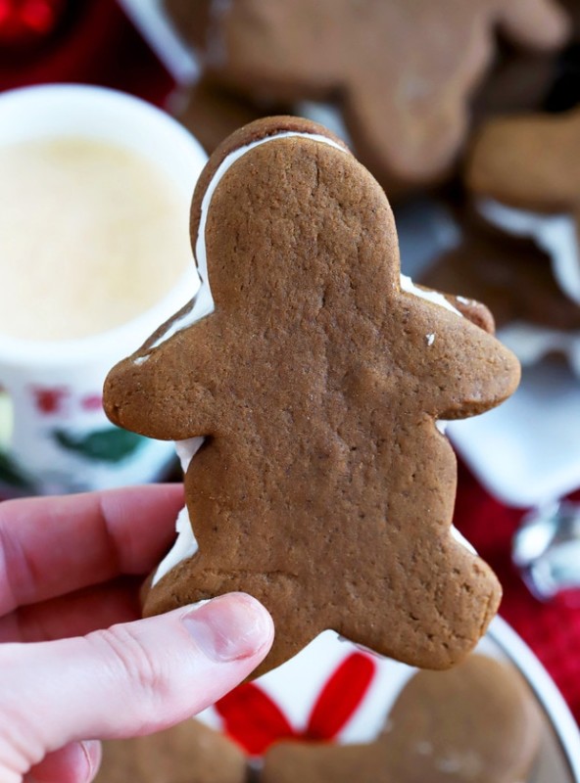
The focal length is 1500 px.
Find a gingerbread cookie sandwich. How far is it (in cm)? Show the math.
Position in the image: (315, 407)
Edge pixels: (257, 121), (366, 646)
Size in pixels = sqrt((366 - 257)^2 + (646 - 121)^2) = 536 px
Actual size: about 10.4 cm
Depth = focal length * actual size / size in pixels = 1500 * 10.4 / 536 = 29.1 cm
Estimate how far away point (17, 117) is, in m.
0.400
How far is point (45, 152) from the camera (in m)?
0.407
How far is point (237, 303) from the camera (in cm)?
28.8
